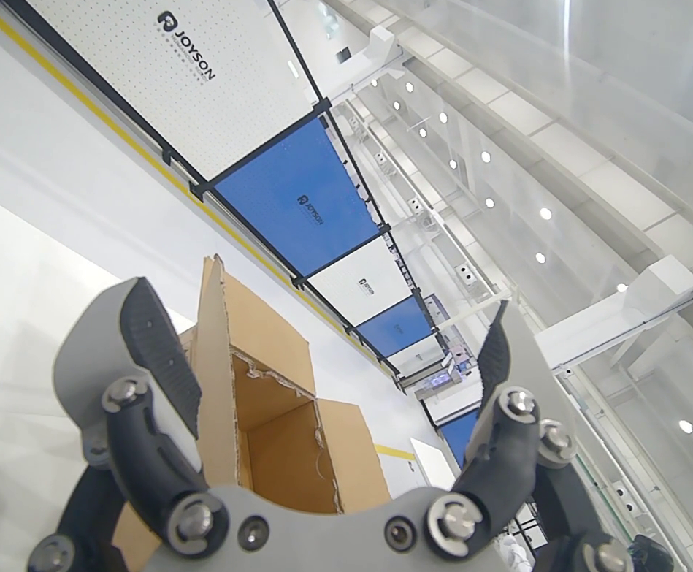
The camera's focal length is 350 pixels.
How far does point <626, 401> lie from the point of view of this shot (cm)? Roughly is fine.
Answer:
Maybe 807 cm.
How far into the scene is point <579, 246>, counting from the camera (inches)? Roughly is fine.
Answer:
Maybe 304 in.
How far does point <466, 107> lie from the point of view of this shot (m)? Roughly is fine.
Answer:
Approximately 9.01 m.
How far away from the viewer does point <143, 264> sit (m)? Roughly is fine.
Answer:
Around 1.57 m.
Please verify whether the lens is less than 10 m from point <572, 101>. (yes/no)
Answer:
Yes
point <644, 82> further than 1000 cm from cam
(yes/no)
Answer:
No
